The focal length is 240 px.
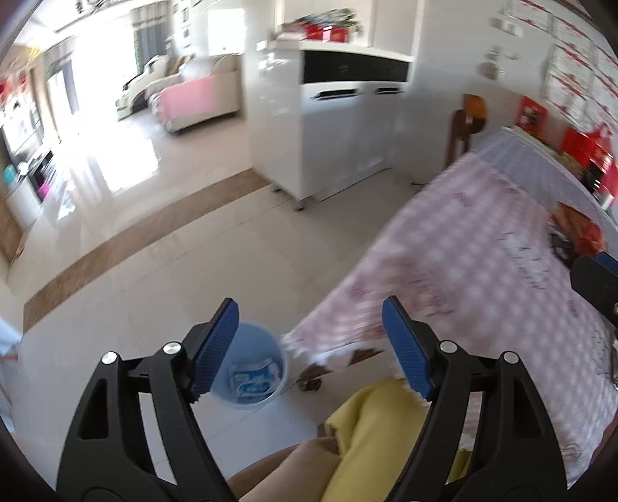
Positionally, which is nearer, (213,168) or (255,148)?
(255,148)

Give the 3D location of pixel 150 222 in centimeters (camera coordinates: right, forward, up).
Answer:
(-96.9, 121.1, 9.8)

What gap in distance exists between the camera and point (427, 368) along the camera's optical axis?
0.207 feet

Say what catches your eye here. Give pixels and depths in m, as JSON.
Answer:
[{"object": "blue bin", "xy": [253, 367], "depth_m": 0.683}]

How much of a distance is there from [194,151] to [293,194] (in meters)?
1.210

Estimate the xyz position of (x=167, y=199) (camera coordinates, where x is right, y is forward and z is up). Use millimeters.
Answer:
(-945, 1361, 260)

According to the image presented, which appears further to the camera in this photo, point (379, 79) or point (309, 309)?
point (379, 79)

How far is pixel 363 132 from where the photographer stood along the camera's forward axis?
48.62 inches

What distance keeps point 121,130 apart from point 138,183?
7.255 feet

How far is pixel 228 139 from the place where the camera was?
1.973 metres

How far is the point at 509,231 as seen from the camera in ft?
0.710

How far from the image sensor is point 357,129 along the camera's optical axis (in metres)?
1.189

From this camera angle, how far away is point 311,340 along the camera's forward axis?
1.014 feet

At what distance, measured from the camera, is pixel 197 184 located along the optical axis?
1.482m

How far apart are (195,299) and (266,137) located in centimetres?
90.9

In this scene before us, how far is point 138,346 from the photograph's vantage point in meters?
0.711

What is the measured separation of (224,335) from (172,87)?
2.525 meters

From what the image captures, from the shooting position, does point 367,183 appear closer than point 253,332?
No
